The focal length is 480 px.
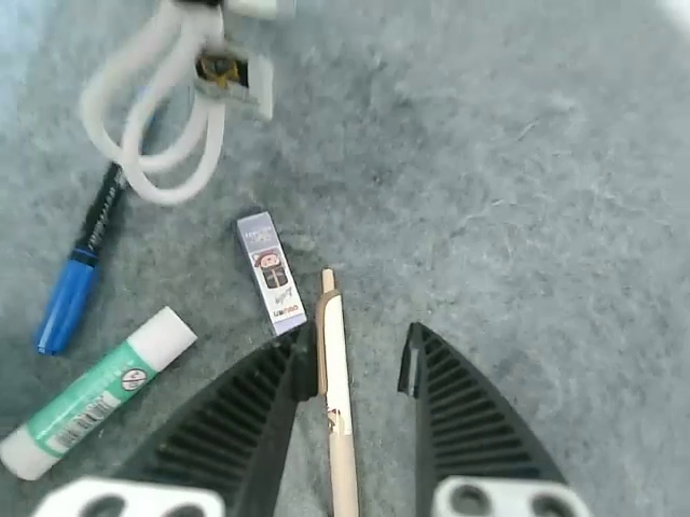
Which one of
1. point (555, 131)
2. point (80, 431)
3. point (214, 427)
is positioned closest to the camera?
point (214, 427)

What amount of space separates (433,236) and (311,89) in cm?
10.6

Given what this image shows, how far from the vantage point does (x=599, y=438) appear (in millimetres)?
250

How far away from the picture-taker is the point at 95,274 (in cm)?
22.1

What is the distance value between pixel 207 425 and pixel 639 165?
30.3 centimetres

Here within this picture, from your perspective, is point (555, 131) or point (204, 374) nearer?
point (204, 374)

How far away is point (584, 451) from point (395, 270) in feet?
0.434

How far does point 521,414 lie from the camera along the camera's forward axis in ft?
0.805

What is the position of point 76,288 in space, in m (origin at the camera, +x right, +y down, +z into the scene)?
(-0.122, 0.013, 0.214)

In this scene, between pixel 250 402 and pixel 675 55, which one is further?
pixel 675 55

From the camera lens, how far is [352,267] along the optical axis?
0.814ft

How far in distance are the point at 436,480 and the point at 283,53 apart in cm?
25.1

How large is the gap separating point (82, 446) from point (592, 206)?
28.8 centimetres

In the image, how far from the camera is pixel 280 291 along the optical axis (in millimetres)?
224

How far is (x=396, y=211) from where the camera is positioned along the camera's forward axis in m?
0.261

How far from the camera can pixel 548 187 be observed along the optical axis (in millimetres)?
283

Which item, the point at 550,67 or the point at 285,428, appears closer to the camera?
the point at 285,428

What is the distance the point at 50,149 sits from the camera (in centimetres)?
23.6

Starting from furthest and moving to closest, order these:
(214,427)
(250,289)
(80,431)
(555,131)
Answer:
1. (555,131)
2. (250,289)
3. (80,431)
4. (214,427)

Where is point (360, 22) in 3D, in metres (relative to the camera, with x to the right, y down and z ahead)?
(0.003, -0.141, 0.290)

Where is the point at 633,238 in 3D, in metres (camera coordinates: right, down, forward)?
(0.162, -0.012, 0.285)

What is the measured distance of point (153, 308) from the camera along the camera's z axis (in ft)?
0.741

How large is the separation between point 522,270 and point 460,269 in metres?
0.036
